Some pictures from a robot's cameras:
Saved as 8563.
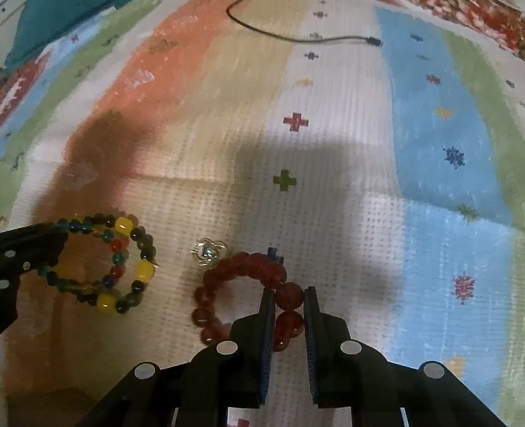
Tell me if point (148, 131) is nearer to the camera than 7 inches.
no

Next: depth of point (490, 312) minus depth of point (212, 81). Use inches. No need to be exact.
-4 inches

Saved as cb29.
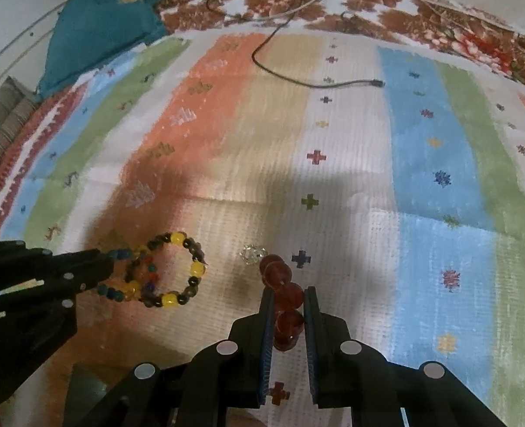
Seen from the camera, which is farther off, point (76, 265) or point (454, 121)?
point (454, 121)

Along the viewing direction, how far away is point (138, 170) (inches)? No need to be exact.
12 inches

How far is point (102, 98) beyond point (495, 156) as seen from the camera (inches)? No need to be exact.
7 inches

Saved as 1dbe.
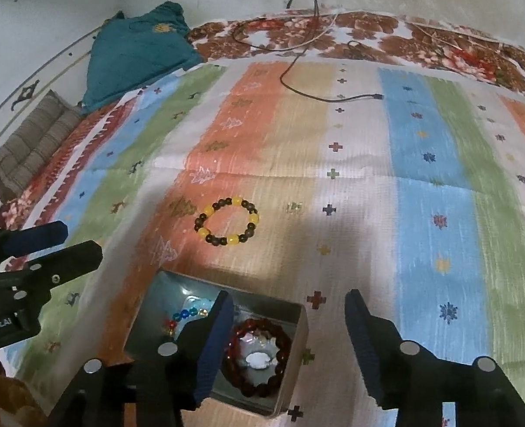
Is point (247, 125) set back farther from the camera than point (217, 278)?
yes

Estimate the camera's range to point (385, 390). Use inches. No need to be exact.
2 inches

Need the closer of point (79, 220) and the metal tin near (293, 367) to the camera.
the metal tin near (293, 367)

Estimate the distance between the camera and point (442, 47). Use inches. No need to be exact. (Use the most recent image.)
22 inches

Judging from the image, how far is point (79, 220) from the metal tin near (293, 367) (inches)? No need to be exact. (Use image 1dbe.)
17 inches

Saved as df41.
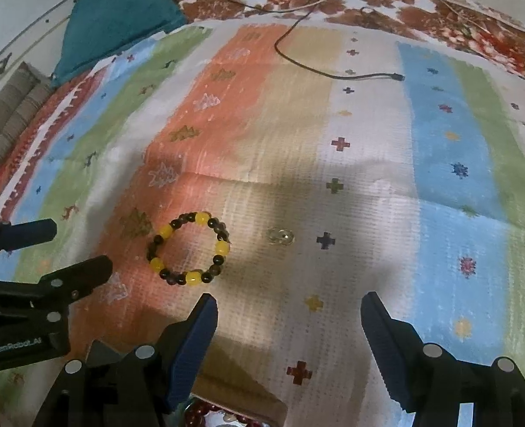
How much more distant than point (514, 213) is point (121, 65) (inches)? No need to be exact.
11 inches

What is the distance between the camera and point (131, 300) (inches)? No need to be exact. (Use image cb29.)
9 inches

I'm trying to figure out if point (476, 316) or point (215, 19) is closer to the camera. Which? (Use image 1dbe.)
point (476, 316)

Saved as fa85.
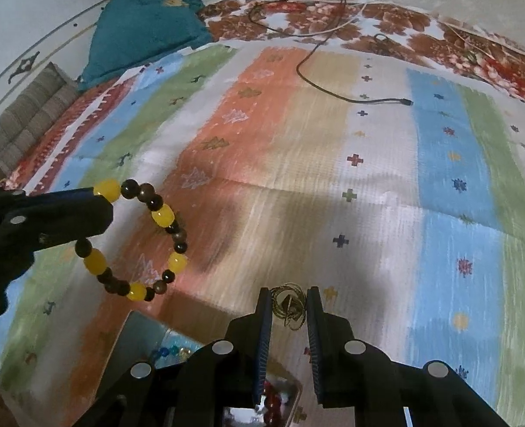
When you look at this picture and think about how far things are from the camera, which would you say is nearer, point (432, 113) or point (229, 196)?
point (229, 196)

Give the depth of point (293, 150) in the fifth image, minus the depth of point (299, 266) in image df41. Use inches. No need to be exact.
5 inches

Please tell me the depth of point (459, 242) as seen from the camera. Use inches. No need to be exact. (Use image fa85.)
9 inches

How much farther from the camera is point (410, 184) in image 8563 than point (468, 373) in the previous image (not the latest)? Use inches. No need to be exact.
5 inches

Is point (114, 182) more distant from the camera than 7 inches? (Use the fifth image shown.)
no

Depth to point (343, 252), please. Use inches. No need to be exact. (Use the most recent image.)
10 inches

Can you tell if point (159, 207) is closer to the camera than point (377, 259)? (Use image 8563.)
no

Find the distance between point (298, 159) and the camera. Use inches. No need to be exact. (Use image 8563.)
8 inches

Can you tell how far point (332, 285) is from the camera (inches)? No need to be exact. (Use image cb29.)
8 inches

